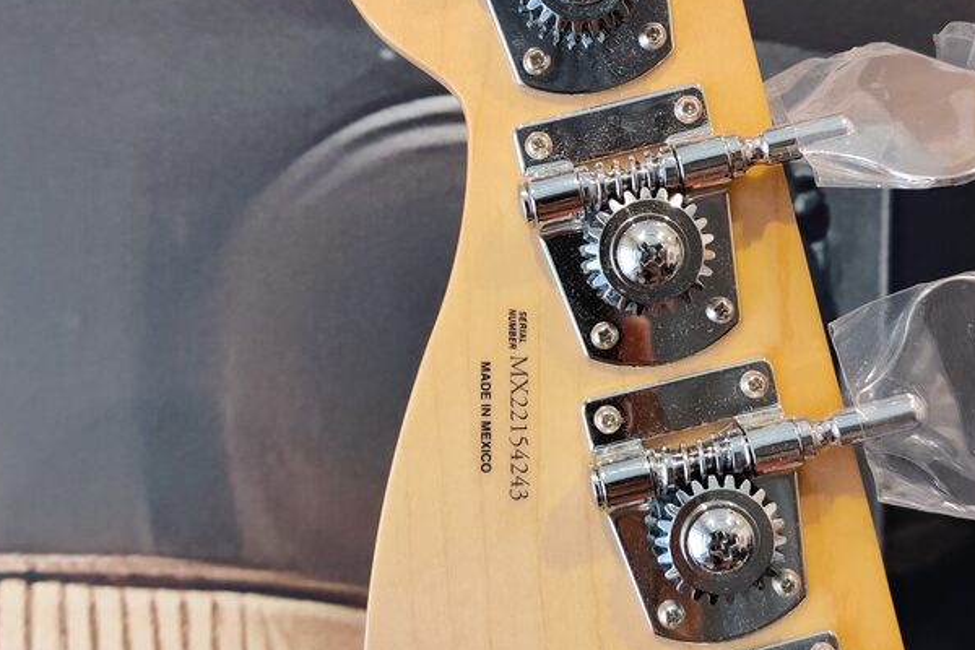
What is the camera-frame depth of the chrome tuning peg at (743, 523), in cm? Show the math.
Edge pixels: (586, 422), (918, 422)
Actual span across the line of sight ≈ 5.3 cm
Span in the image = 918 − 586 = 332 px
Focal length ≈ 1270 px
Distance from the camera = focal length × actual span / span in the image = 1270 × 5.3 / 332 = 20.3 cm
